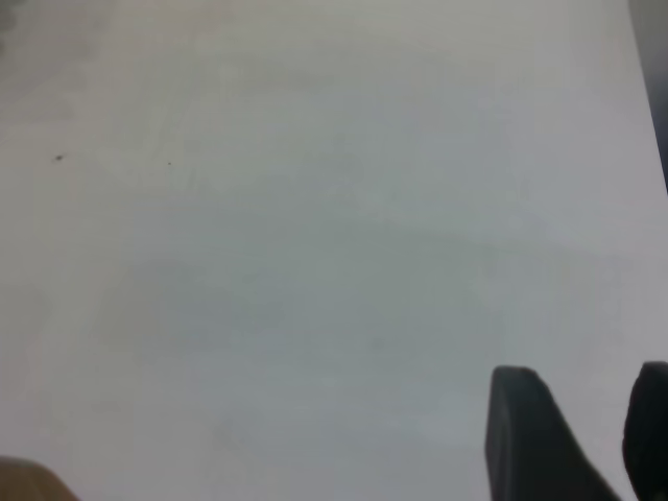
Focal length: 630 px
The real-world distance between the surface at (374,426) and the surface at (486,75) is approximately 36 cm.
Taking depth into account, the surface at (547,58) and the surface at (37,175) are 48 cm apart.
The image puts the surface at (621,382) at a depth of 45 cm.
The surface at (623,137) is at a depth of 57 cm.
